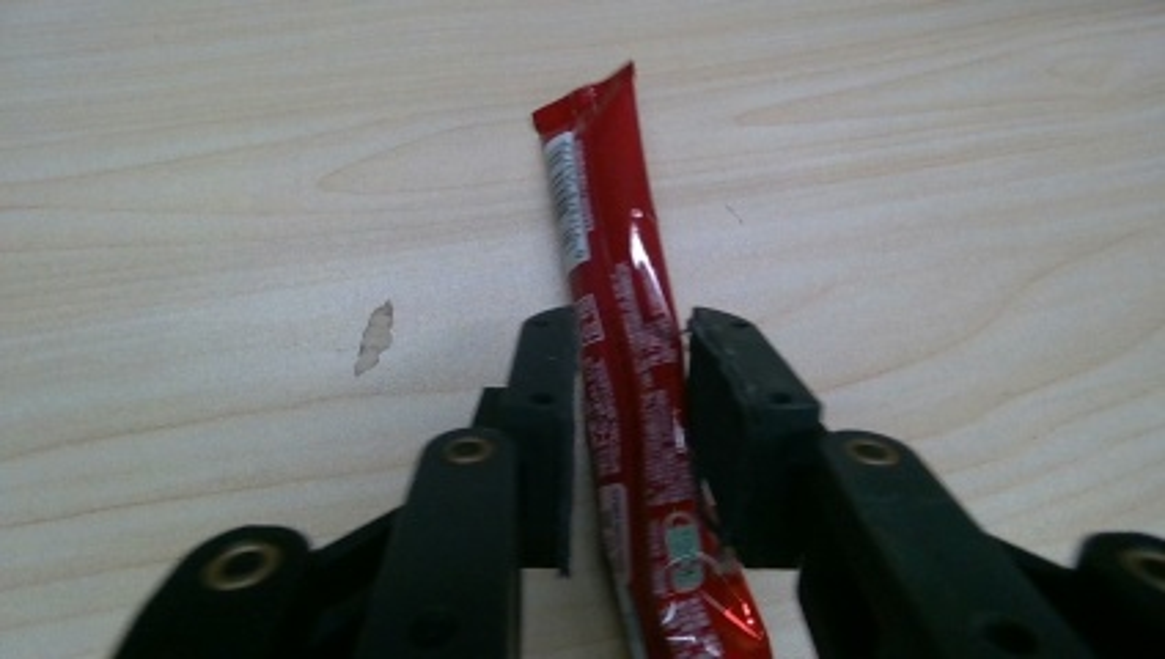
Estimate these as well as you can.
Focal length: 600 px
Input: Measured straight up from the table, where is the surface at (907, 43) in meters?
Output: 0.000
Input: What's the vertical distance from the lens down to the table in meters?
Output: 0.119
